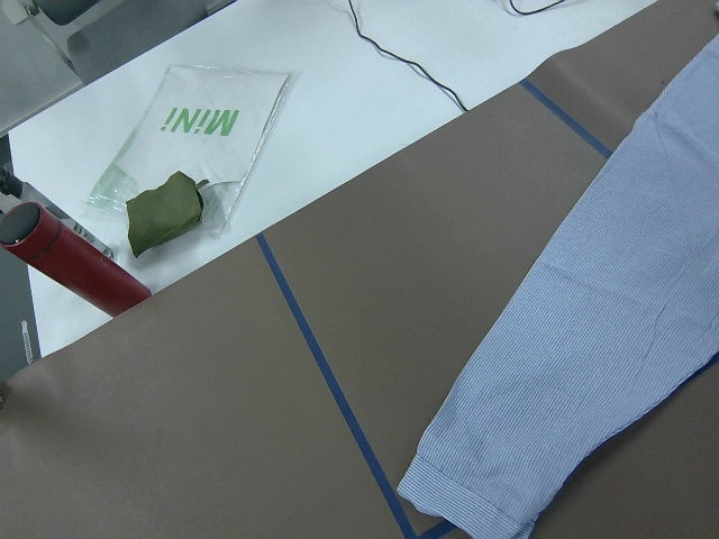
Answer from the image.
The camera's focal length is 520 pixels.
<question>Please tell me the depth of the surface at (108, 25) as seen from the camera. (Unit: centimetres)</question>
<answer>183.5 cm.</answer>
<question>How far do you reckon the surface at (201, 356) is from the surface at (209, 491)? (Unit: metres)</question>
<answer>0.148 m.</answer>
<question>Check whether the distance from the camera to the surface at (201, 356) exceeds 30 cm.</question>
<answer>Yes.</answer>
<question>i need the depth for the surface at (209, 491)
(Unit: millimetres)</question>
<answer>523 mm.</answer>
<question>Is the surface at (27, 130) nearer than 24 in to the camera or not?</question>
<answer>No.</answer>
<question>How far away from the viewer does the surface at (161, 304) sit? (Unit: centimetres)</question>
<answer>64.8 cm.</answer>
